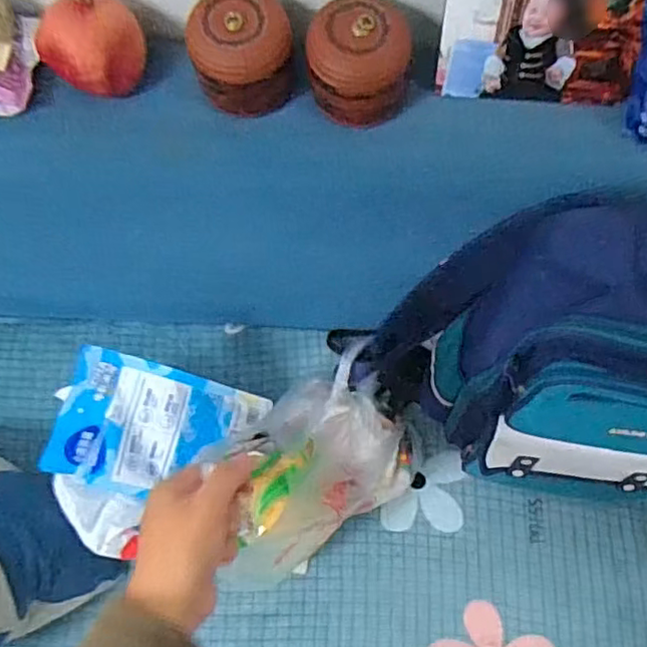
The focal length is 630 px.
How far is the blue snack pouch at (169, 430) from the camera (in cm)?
78.3
